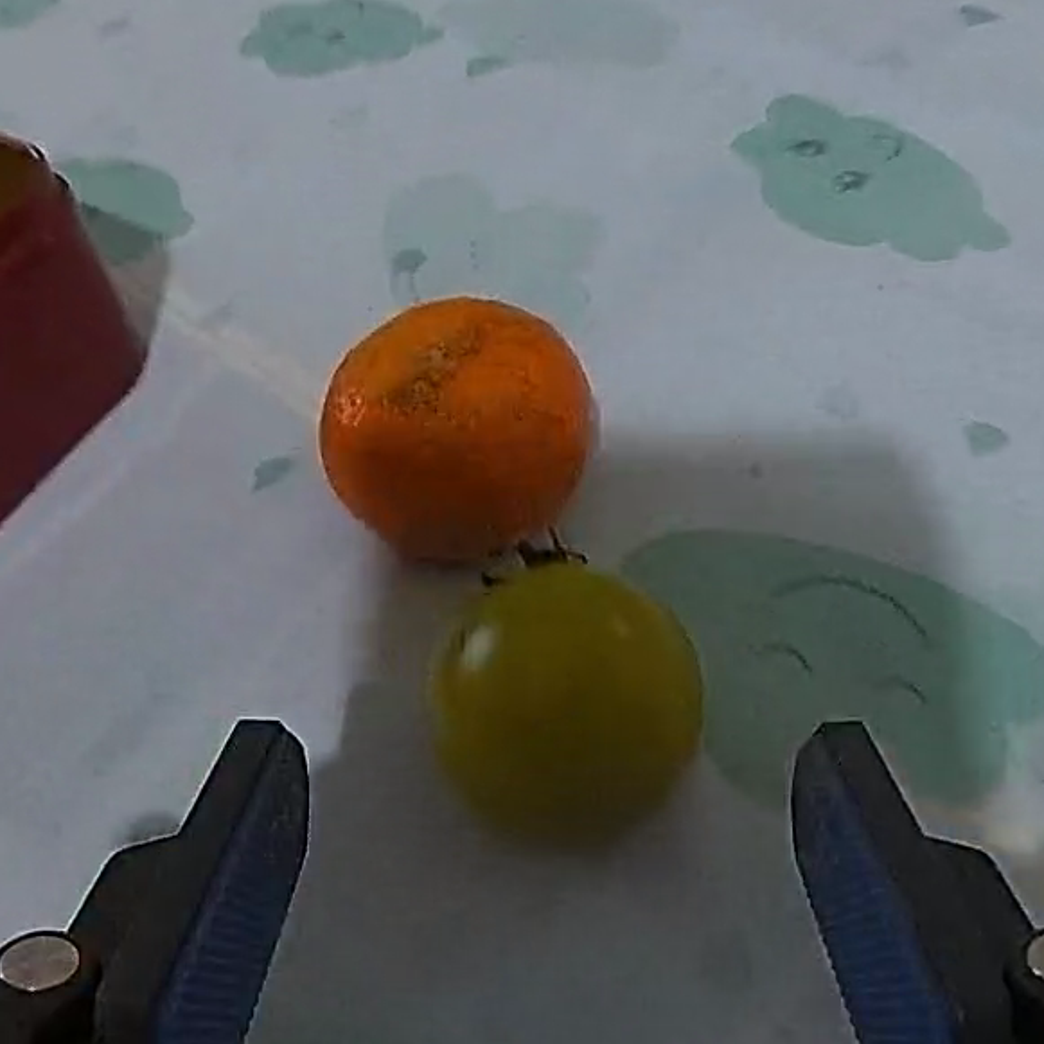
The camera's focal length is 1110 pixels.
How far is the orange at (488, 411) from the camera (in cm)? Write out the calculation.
Actual size ≈ 4.1 cm
Edge pixels: (337, 492), (579, 364)
Apparent size = √((579 − 337)² + (492 − 364)²) = 274 px
Distance = focal length × actual size ÷ apparent size = 1110 × 4.1 ÷ 274 = 16.6 cm
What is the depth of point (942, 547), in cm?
16.6
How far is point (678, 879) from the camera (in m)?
0.138
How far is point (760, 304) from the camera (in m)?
0.206
